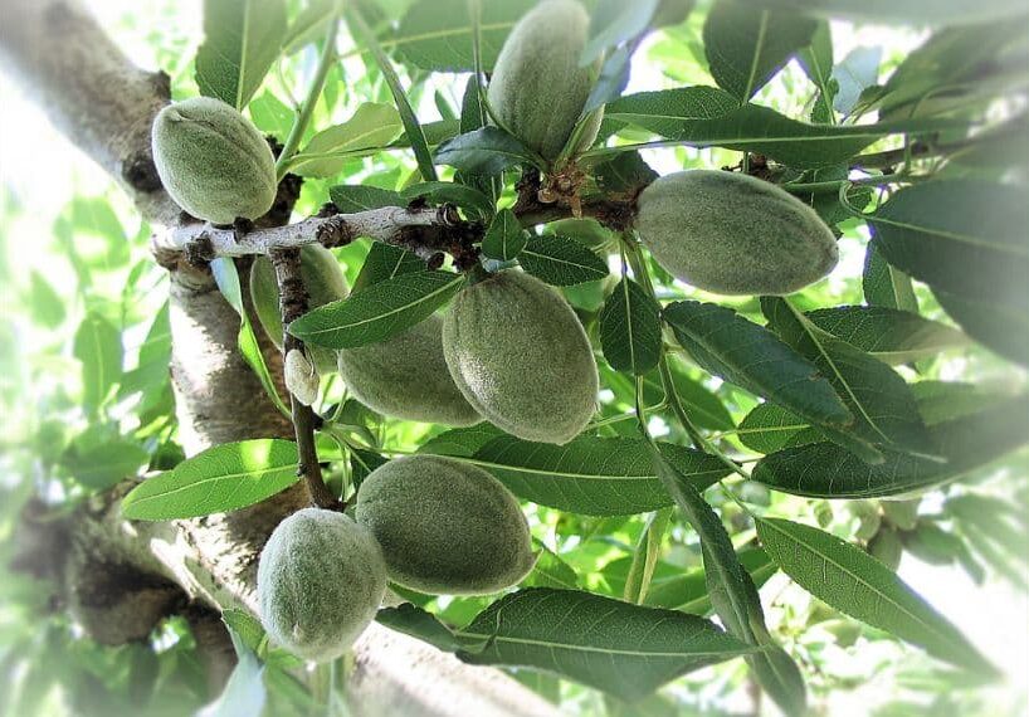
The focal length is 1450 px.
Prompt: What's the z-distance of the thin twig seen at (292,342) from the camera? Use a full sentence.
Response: The thin twig seen at (292,342) has a depth from the camera of 312 mm.

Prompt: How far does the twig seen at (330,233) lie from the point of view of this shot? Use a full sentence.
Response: The range from the camera to the twig seen at (330,233) is 299 mm.

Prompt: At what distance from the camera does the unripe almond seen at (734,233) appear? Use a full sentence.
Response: The picture puts the unripe almond seen at (734,233) at a depth of 271 mm.

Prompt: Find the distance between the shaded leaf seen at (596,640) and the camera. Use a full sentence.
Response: The estimated depth of the shaded leaf seen at (596,640) from the camera is 276 mm.

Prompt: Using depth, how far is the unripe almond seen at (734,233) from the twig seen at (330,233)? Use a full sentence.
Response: The real-world distance between the unripe almond seen at (734,233) and the twig seen at (330,233) is approximately 84 mm.

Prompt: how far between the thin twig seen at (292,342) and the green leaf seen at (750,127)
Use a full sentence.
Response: Between the thin twig seen at (292,342) and the green leaf seen at (750,127), the distance is 109 mm.

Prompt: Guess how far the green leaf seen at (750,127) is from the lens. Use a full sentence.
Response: The picture puts the green leaf seen at (750,127) at a depth of 265 mm.

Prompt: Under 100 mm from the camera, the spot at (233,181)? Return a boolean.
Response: false

